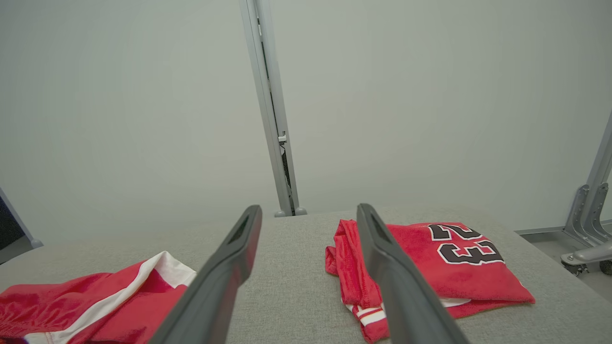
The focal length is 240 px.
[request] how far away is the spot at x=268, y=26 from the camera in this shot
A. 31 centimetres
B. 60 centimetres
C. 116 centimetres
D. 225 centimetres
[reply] B
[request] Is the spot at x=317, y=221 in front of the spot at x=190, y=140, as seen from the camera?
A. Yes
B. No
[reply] A
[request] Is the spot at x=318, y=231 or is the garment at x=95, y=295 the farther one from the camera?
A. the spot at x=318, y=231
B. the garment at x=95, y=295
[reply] A
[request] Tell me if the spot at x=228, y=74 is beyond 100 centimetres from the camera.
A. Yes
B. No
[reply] B
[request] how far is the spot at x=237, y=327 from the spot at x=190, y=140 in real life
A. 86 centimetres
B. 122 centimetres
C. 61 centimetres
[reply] C
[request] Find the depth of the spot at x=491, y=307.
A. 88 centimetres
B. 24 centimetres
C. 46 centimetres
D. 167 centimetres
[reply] B
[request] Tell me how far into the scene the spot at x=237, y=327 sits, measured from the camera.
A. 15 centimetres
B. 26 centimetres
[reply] B
